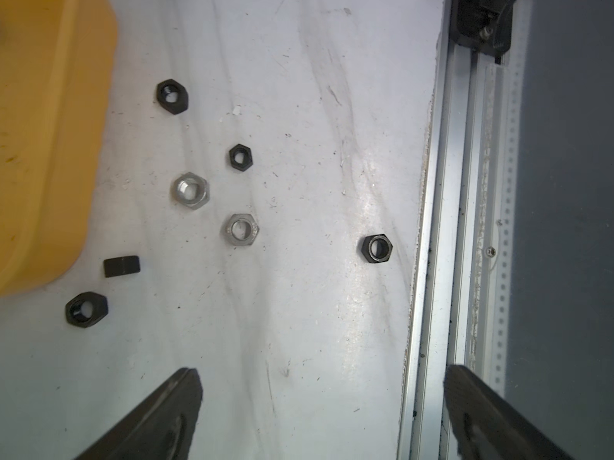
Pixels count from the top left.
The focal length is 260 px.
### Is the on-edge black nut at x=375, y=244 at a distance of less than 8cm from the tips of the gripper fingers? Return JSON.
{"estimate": false}

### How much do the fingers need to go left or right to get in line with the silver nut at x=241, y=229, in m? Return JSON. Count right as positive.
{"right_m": -0.058}

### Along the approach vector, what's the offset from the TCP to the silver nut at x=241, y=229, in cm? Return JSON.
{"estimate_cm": 13.0}

